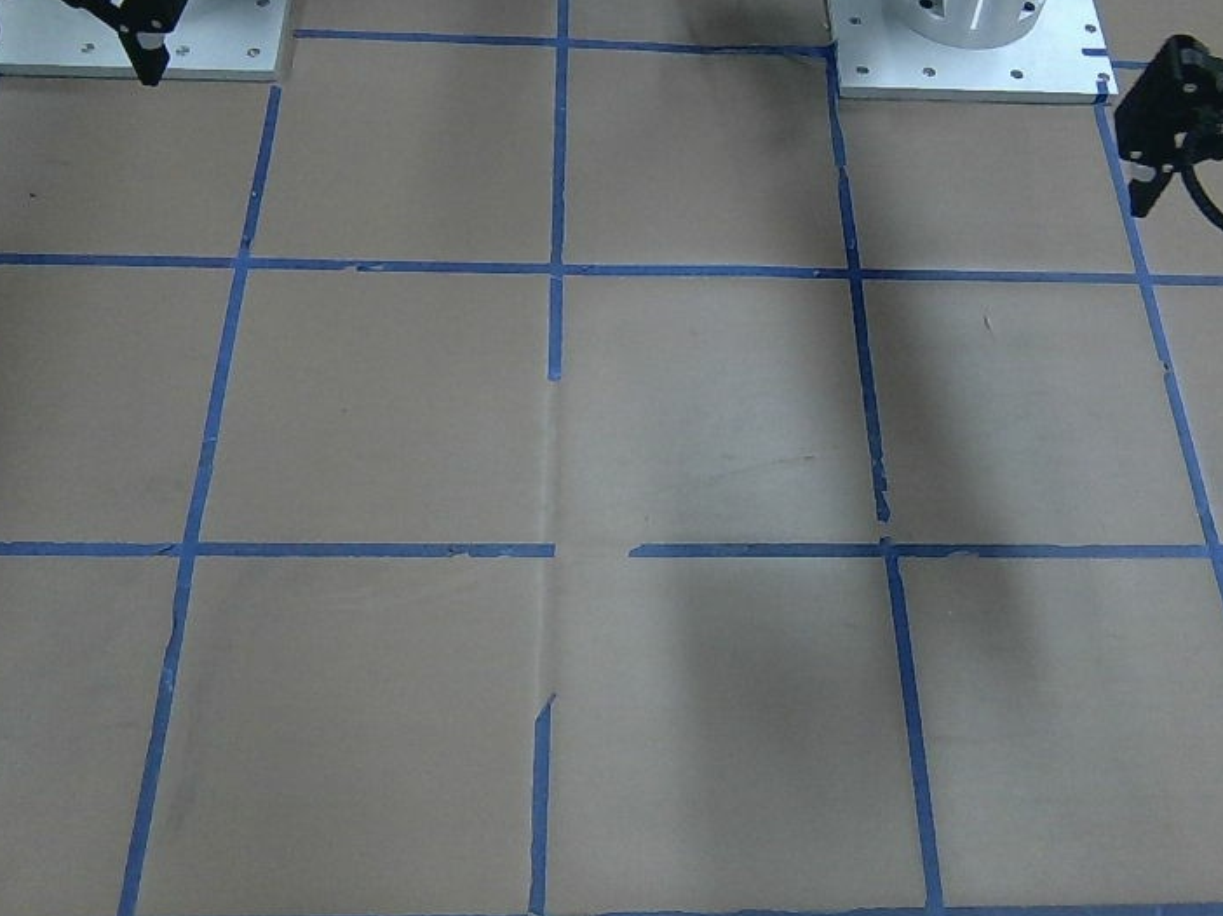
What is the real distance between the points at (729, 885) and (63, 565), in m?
0.49
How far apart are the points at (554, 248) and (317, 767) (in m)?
0.43
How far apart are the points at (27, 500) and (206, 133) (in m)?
0.34
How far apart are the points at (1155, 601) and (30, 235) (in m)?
0.89
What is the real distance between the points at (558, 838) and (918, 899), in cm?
22.6
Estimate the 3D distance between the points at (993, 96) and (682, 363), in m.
0.40
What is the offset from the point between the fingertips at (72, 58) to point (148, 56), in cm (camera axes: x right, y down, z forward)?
5.0, 0.6, -2.6
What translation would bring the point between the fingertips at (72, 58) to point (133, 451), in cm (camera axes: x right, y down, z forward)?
-7.7, 21.8, 25.4
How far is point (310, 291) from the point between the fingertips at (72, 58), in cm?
34.4
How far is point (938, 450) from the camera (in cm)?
90.7
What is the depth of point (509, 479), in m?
0.88
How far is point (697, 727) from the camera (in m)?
0.80
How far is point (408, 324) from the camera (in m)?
0.94
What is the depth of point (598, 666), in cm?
81.4
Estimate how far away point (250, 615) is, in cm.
82.2
